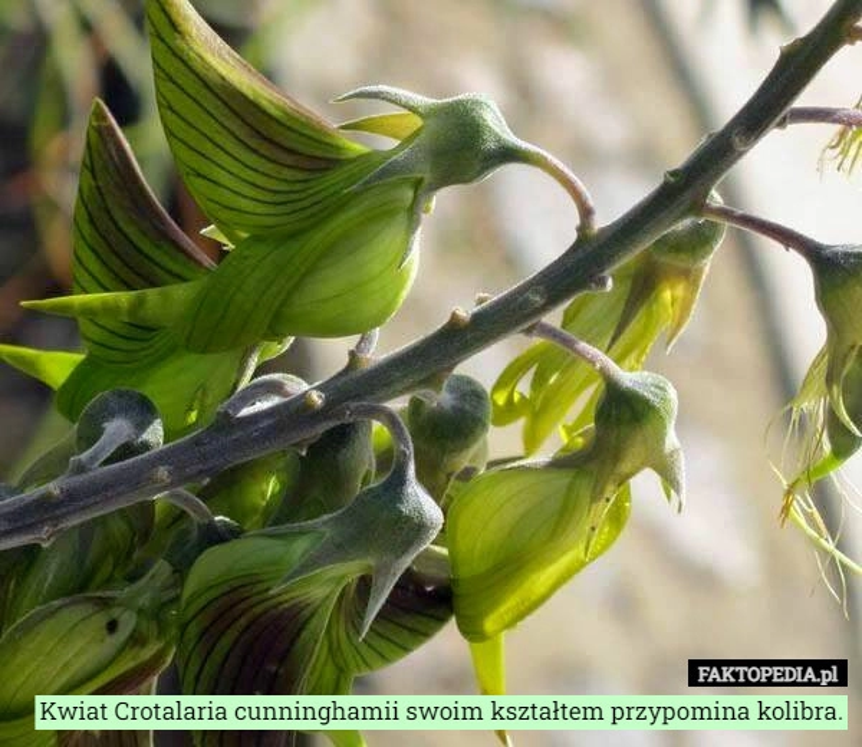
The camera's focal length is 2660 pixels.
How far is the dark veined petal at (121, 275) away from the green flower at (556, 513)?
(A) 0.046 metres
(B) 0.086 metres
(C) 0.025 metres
(A)
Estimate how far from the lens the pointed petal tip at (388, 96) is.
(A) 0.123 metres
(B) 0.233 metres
(B)
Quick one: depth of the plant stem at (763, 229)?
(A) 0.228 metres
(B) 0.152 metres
(A)
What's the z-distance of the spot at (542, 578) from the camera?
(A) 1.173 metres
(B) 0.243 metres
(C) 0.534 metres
(B)
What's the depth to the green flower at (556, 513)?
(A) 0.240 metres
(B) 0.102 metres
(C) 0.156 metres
(A)
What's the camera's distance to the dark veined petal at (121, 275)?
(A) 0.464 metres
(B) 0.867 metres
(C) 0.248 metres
(C)
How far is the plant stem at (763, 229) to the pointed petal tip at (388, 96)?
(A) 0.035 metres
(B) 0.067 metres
(A)
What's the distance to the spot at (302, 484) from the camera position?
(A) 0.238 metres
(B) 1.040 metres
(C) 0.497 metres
(A)
